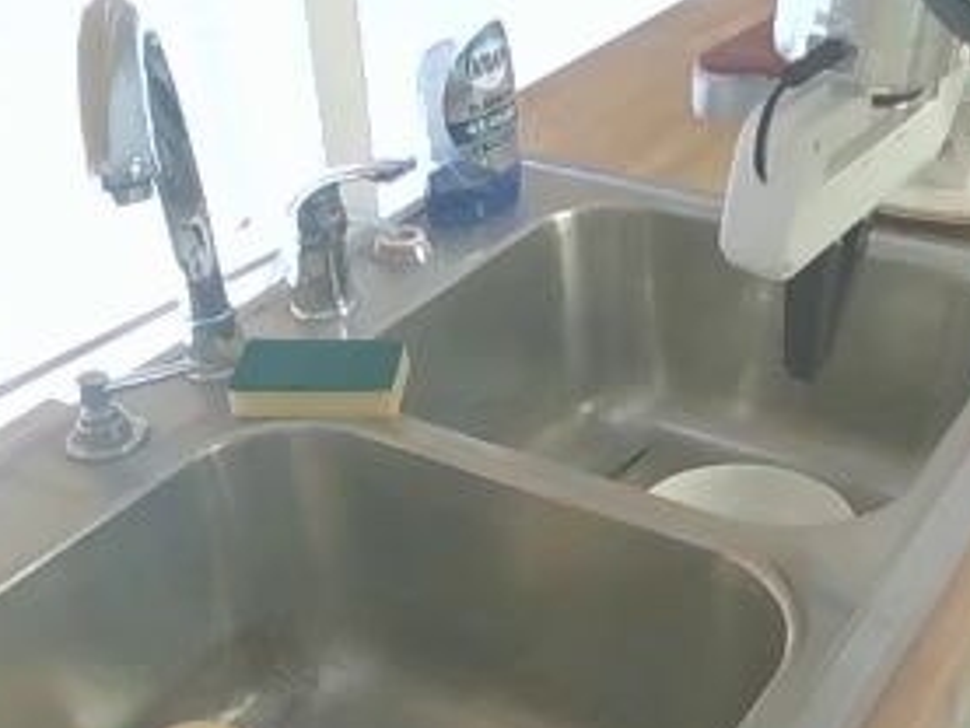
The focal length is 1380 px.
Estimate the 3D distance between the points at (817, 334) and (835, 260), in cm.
4.3
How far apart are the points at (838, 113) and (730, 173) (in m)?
0.055
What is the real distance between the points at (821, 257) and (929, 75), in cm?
10.5
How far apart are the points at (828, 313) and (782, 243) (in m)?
0.113
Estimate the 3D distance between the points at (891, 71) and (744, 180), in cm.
8.4
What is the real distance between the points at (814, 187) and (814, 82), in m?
0.046
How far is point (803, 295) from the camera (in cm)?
71.3
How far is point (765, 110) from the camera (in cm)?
58.6
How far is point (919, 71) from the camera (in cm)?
62.3
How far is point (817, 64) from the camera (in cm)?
60.6
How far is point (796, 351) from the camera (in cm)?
74.0
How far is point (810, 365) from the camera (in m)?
0.740
